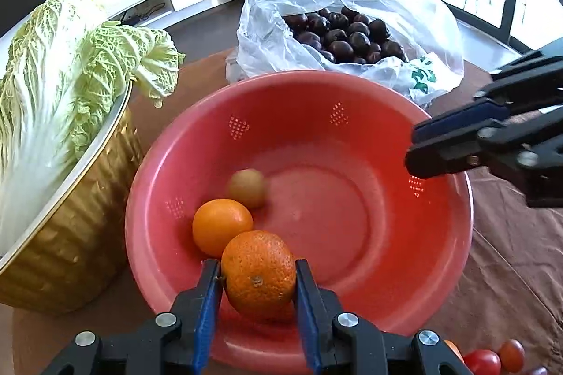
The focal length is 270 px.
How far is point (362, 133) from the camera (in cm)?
18.2
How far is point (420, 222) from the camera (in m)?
0.14
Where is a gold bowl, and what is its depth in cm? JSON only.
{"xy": [69, 254], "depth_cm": 13.1}
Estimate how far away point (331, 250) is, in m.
0.17
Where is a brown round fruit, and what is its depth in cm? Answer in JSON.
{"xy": [247, 184], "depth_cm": 18.4}
